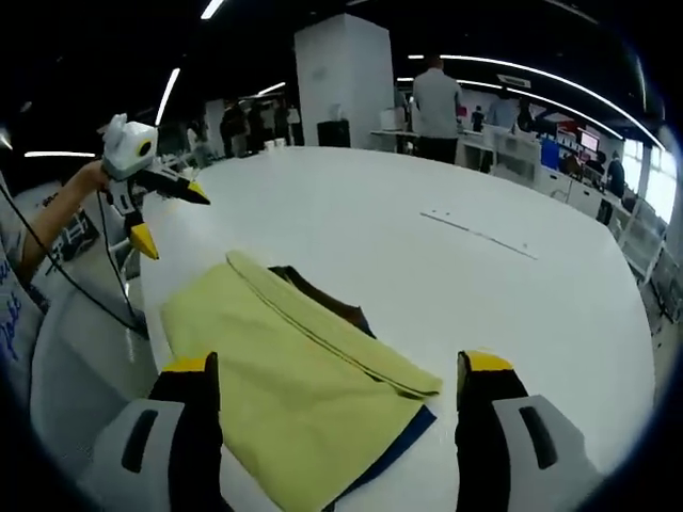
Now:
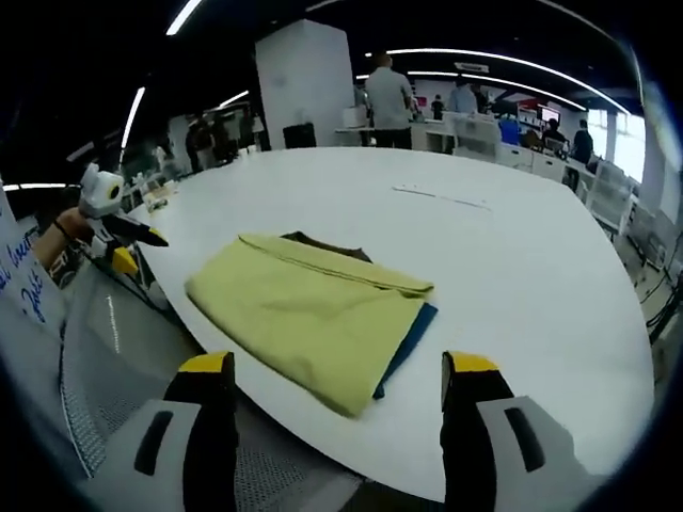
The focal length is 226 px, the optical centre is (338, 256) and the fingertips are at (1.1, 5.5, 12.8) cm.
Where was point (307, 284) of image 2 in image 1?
[286, 347]
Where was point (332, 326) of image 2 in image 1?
[303, 421]
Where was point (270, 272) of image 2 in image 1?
[248, 317]
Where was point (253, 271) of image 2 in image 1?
[229, 310]
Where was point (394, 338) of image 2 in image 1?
[369, 456]
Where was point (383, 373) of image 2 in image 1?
[341, 492]
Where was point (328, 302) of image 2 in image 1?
[305, 382]
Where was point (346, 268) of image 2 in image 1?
[334, 337]
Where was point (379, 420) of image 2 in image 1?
out of view
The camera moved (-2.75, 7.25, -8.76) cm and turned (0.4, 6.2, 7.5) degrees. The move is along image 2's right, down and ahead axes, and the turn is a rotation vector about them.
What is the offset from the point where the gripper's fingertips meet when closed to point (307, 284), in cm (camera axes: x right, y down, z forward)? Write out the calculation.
Same point in image 1: (286, 347)
Lens distortion: too large to triangulate
Depth ≈ 30.7 cm
Right of the camera = (x - centre x) * depth / focal length = (307 - 338) * 30.7 / 226 = -4.2 cm
Down from the camera = (y - centre y) * depth / focal length = (284 - 256) * 30.7 / 226 = 3.8 cm
From the fingertips = (right, down, depth) - fingertips = (-4.2, 3.8, 30.7) - (1.1, 5.5, 12.8) = (-5.3, -1.7, 17.9) cm
Between the fingers? no
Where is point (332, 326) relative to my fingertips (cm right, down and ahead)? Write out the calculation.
Same point in image 1: (303, 421)
Lens distortion: too large to triangulate
Depth ≈ 24.3 cm
Right of the camera ≈ -0.6 cm
Down from the camera ≈ 7.8 cm
From the fingertips = (right, down, depth) - fingertips = (-0.6, 7.8, 24.3) - (1.1, 5.5, 12.8) = (-1.7, 2.3, 11.5) cm
Between the fingers? no
